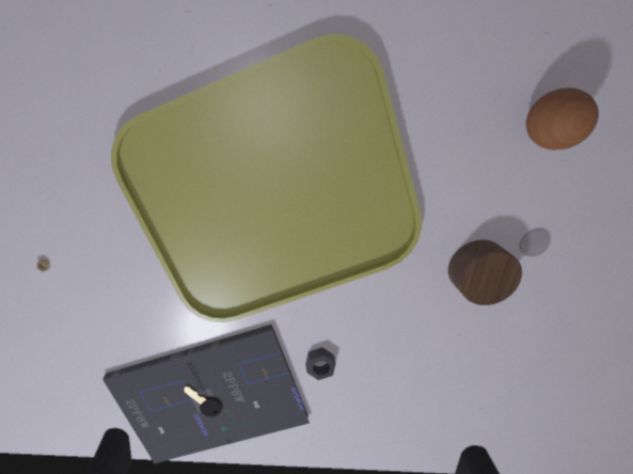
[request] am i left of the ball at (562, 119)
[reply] Yep
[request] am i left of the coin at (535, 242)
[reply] Yep
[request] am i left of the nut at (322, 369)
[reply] Yep
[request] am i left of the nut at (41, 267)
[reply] Nope
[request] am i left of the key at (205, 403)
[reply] Nope
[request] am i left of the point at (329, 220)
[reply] Yep
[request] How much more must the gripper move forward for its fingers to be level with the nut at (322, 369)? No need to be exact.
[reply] 26 cm
